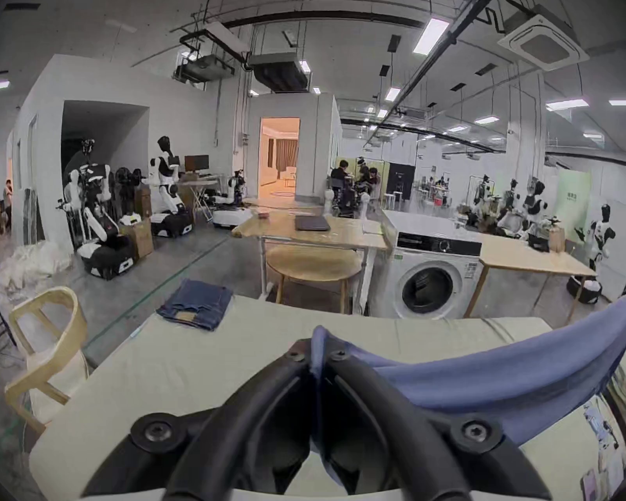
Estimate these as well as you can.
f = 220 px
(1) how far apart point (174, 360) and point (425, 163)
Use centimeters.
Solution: About 826 centimetres.
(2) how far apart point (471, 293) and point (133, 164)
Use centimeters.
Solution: About 563 centimetres.
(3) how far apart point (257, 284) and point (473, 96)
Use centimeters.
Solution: About 833 centimetres.
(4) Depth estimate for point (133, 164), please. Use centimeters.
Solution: About 340 centimetres.
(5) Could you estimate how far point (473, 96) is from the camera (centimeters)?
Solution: About 484 centimetres.
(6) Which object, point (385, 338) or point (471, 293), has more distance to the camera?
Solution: Point (471, 293).
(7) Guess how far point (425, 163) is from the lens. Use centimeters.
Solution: About 673 centimetres.
